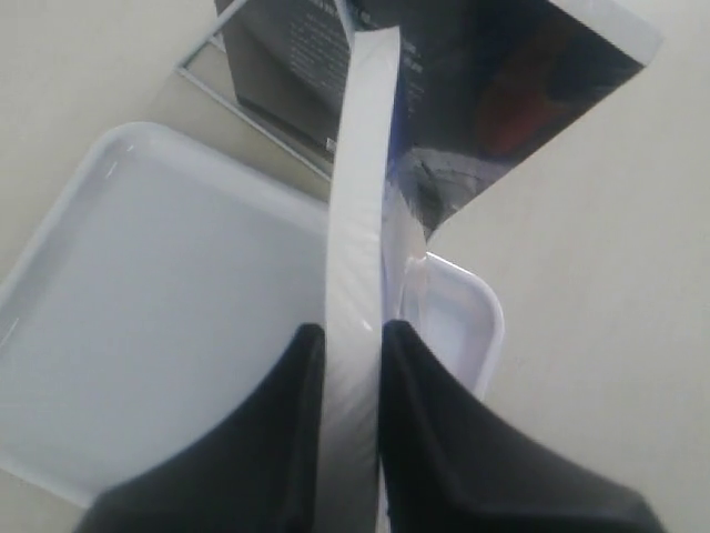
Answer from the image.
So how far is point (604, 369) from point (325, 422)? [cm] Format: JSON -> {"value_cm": 28.3}
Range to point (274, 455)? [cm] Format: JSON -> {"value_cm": 6.6}
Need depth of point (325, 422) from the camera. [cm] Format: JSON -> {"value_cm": 10.2}
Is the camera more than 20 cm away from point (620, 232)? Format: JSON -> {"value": true}
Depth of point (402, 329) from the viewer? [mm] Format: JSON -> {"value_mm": 114}
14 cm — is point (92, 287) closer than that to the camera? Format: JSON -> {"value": false}
